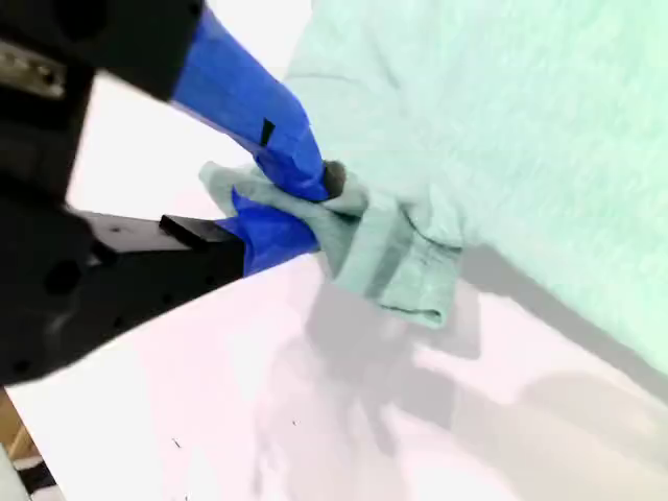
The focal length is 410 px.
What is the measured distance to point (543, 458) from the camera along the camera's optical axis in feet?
0.354

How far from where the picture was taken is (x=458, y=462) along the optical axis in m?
0.121

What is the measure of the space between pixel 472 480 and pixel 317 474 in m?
0.059

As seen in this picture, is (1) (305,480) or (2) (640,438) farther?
(1) (305,480)

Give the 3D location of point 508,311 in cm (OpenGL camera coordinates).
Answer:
(4.9, -1.6, -11.6)

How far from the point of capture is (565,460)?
0.344ft

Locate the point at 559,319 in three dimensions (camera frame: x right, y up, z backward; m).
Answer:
(0.059, -0.017, -0.108)

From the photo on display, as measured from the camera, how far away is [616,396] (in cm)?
9.9

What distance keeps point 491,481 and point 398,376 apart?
39 mm

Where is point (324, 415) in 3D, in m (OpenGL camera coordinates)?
(-0.005, -0.059, -0.152)

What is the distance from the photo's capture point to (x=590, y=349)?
0.103 meters

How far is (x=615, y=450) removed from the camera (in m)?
0.099

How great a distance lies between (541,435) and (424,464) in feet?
0.122

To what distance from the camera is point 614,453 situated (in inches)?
3.89

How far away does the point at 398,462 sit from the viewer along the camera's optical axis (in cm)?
13.3

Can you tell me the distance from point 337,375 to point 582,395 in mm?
78

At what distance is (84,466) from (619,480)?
27.6 cm

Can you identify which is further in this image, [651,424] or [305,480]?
[305,480]

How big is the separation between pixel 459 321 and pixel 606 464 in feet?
0.161

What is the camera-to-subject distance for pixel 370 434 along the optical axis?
0.457ft
